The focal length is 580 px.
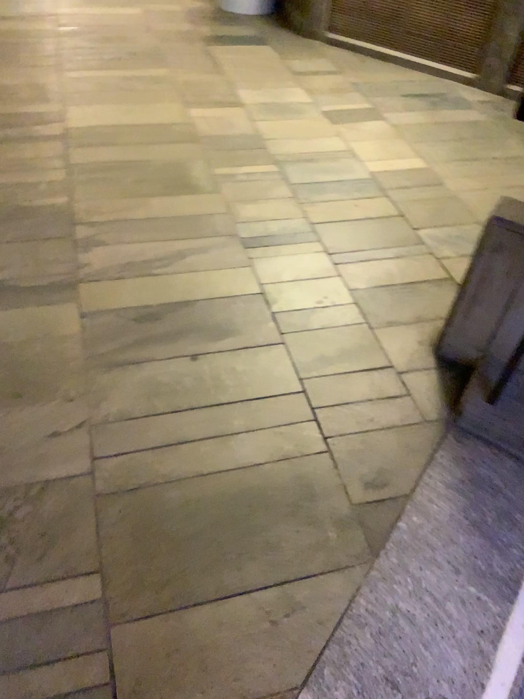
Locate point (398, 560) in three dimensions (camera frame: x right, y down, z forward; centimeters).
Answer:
(32, 50, 135)

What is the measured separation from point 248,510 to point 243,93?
8.47 feet

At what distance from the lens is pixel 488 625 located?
1261mm

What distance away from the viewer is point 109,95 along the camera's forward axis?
122 inches

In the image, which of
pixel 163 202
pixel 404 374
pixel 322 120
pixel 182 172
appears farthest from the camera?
pixel 322 120

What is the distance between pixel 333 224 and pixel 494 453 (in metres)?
1.15

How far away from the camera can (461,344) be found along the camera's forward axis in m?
1.74

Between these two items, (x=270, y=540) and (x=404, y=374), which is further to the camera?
(x=404, y=374)

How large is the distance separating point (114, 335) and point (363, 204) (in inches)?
49.5

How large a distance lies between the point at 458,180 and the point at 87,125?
1.78 metres

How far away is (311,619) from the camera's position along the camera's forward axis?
124cm

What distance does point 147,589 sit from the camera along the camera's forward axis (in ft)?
4.12

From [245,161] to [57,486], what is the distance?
1.79 m

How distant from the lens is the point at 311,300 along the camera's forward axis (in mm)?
2000

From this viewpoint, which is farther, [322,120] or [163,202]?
[322,120]

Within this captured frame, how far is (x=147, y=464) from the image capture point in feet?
4.85

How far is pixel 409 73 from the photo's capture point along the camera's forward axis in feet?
11.9

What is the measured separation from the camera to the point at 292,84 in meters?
3.40

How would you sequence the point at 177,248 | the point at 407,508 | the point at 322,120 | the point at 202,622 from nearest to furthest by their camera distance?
the point at 202,622 < the point at 407,508 < the point at 177,248 < the point at 322,120

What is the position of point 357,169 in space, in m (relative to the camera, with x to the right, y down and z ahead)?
(0.45, -0.80, 2.71)

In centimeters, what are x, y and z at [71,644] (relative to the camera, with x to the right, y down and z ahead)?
(-38, 60, 117)

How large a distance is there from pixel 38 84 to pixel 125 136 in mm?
768

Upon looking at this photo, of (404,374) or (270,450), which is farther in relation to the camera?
(404,374)
